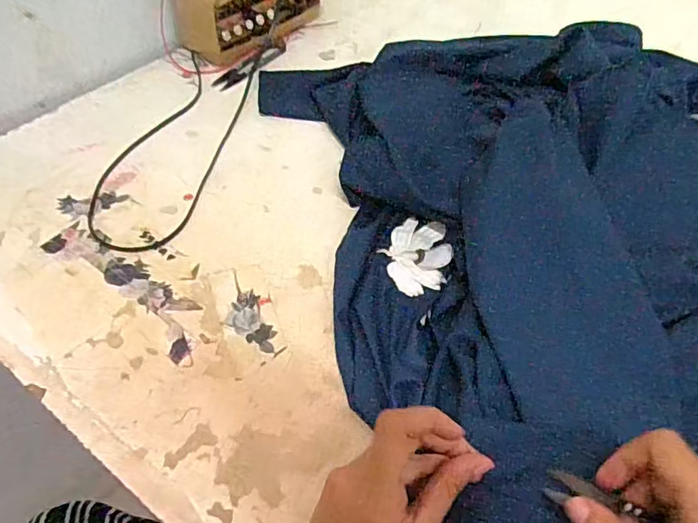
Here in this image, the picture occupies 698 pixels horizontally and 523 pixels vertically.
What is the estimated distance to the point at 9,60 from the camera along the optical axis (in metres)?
0.552

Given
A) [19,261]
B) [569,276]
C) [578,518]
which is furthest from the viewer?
[19,261]

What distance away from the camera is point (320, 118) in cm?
58.9

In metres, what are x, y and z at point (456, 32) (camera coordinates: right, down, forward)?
(0.145, -0.305, 0.710)

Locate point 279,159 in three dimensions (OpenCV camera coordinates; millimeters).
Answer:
(-70, -104, 555)

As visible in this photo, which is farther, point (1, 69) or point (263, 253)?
point (1, 69)

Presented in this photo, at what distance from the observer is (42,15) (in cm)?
55.5

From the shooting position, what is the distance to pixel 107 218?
50.7 centimetres

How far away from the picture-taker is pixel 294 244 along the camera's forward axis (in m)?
0.484

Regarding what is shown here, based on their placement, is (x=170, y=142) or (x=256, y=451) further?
(x=170, y=142)

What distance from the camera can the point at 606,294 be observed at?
39.4cm

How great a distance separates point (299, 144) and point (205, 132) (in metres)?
0.105

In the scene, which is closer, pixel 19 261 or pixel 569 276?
pixel 569 276

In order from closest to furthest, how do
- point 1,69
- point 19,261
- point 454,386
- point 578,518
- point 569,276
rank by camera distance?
point 578,518 → point 454,386 → point 569,276 → point 19,261 → point 1,69

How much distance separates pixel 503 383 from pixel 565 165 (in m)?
0.224

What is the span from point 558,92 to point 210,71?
1.302ft

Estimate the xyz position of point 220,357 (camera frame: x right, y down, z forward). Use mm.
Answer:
(-101, 77, 415)

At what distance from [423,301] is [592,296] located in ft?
0.433

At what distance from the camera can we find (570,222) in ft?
1.420

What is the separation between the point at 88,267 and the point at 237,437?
0.698 feet

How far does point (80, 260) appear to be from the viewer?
0.474 m

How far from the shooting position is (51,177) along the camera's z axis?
0.532m

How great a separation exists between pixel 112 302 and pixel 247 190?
16.4 cm
